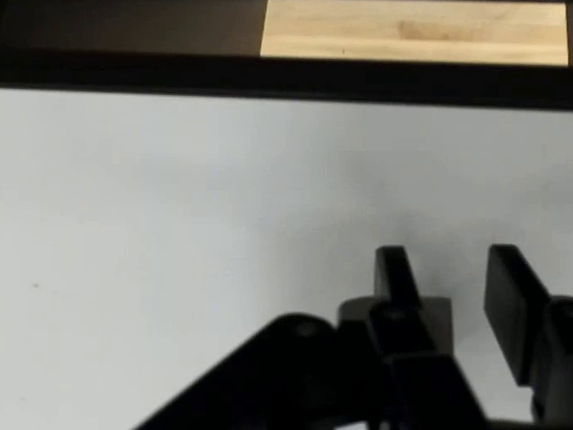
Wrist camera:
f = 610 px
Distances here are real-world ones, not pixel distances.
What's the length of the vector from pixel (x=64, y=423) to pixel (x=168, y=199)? 8 cm.
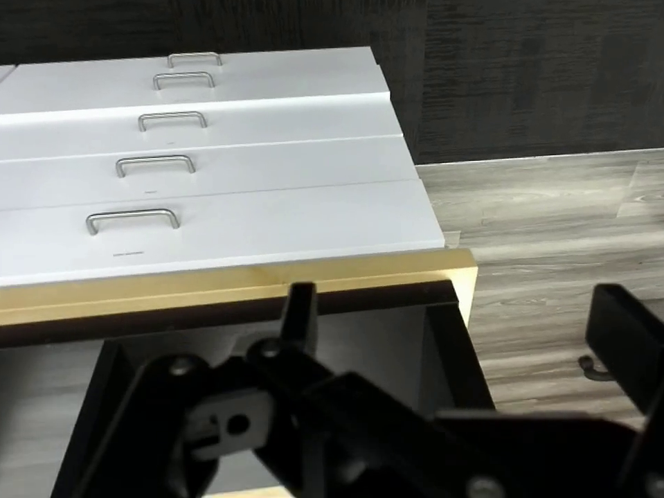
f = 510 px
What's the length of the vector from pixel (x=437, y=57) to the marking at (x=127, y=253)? 99 cm.
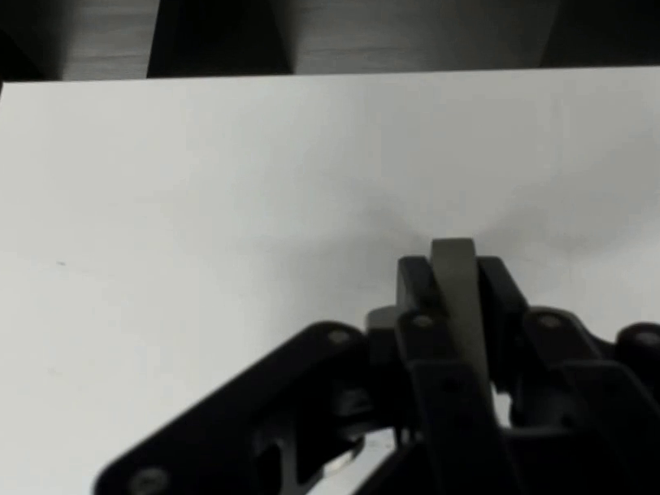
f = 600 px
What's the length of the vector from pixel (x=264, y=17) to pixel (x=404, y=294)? 59 cm.
